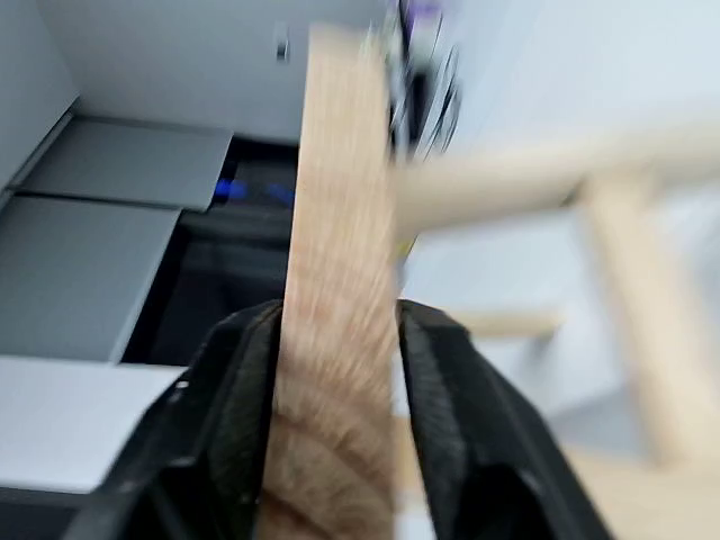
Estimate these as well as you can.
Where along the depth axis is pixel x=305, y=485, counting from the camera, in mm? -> 70 mm
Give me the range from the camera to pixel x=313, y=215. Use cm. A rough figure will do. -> 10 cm
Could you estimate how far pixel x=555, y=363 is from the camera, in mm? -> 268 mm
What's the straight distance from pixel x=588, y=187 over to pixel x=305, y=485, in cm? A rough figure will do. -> 12 cm
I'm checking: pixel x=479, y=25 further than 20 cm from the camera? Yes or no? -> yes
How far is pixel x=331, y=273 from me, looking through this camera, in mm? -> 89 mm
